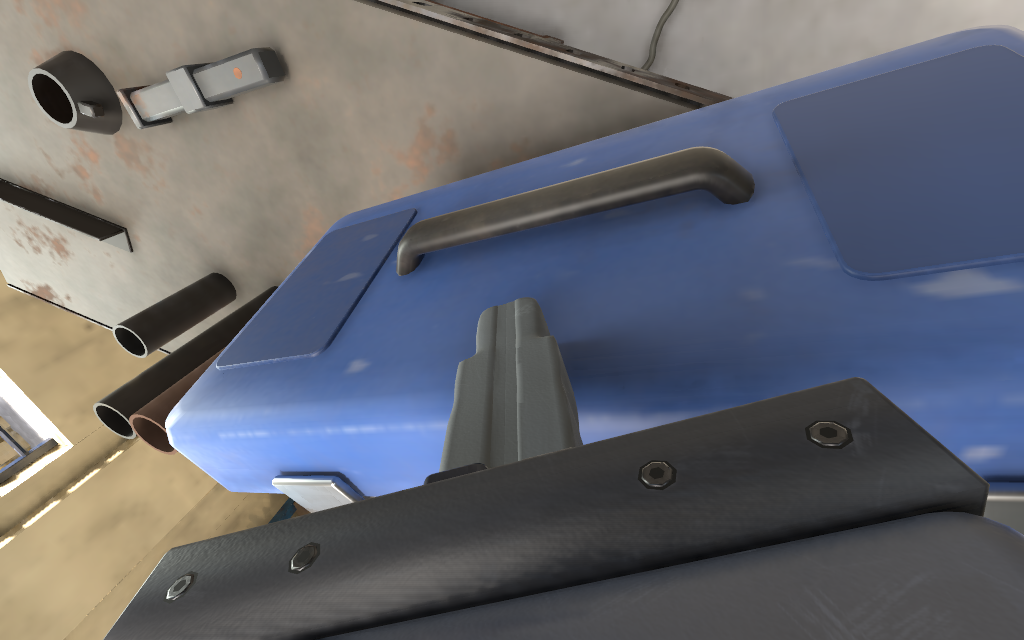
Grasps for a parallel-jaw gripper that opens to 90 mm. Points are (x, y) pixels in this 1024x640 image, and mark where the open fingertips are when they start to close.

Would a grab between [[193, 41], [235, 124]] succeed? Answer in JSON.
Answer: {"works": true}

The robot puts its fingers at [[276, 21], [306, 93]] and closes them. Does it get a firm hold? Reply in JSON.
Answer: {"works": false, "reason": "slips"}

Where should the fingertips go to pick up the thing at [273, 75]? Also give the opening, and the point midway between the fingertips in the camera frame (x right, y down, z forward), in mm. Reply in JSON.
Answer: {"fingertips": [[195, 53], [227, 117]], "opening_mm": 62, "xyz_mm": [-317, -247, 487]}

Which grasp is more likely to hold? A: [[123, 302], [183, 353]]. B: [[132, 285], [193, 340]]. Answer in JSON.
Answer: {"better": "A", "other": "slips"}

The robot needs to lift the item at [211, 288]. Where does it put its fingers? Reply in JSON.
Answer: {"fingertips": [[132, 305], [173, 349]]}

